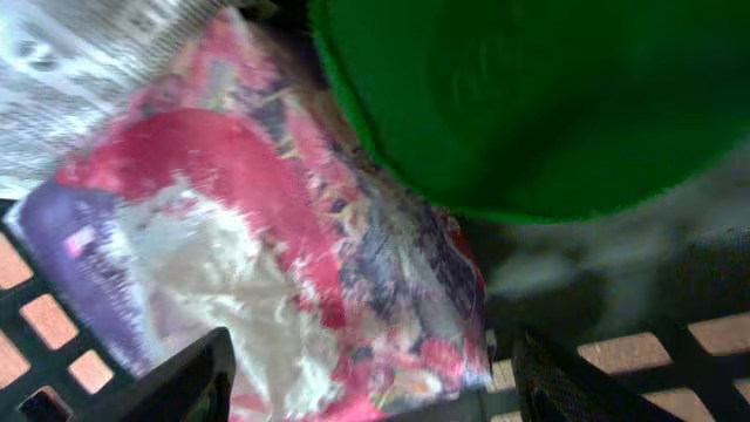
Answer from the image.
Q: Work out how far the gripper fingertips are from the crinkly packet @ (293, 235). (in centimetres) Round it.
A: about 3 cm
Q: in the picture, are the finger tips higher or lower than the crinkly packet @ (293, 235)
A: lower
